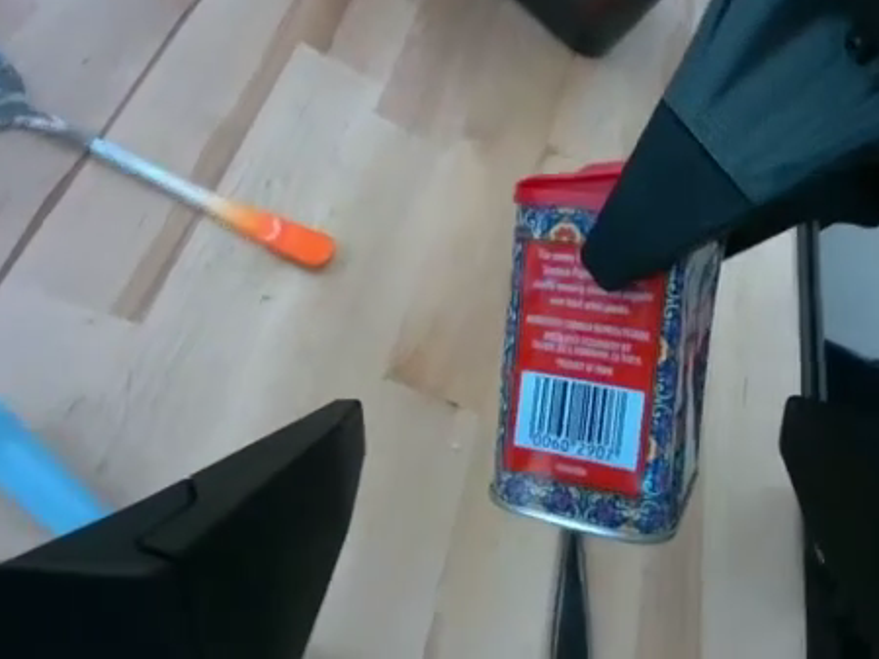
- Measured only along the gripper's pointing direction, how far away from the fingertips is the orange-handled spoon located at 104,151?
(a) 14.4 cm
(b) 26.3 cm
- a
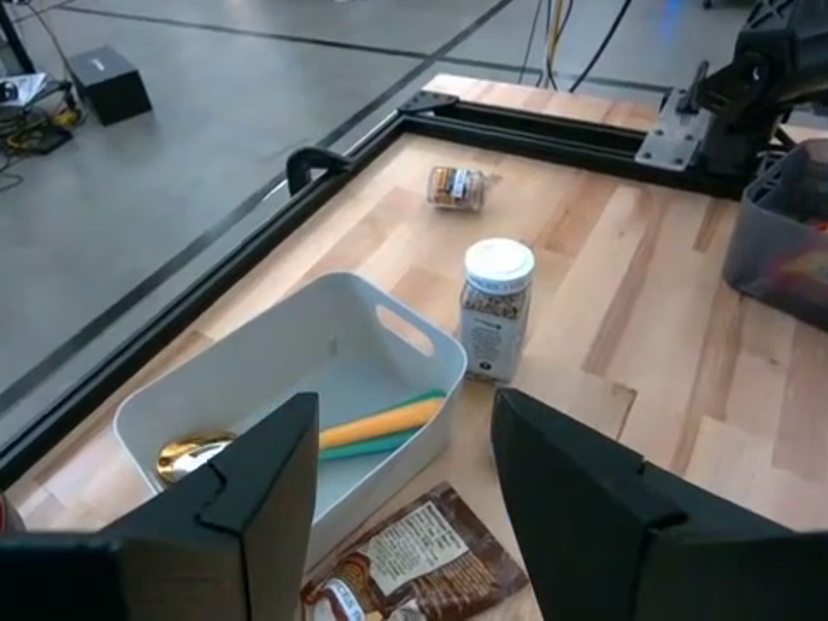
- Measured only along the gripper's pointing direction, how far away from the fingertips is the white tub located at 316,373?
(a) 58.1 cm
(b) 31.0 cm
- b
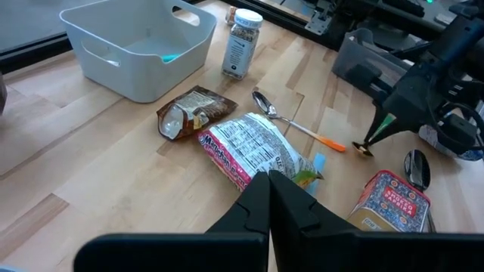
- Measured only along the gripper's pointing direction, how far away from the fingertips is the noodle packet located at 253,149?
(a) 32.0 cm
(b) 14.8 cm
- b
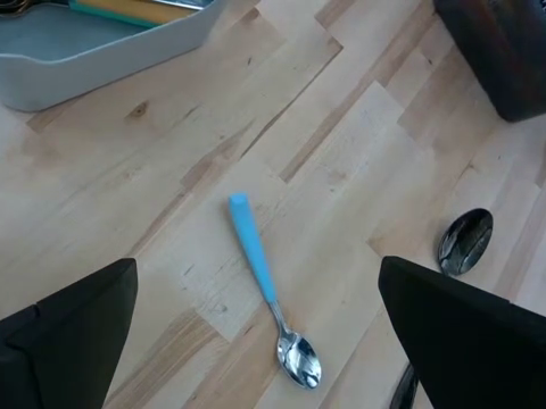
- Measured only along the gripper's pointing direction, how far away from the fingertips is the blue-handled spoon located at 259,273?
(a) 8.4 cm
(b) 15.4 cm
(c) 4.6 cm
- b
